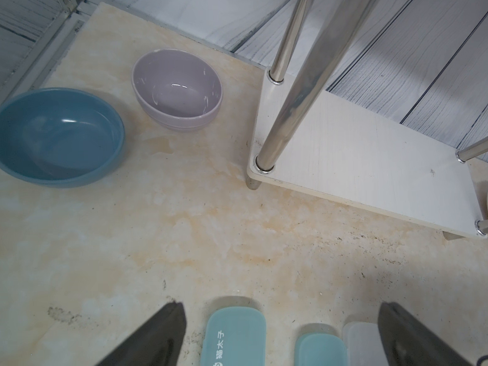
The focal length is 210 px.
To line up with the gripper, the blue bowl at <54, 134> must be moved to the right in this image.
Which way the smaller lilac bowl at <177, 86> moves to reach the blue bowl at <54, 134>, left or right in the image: left.
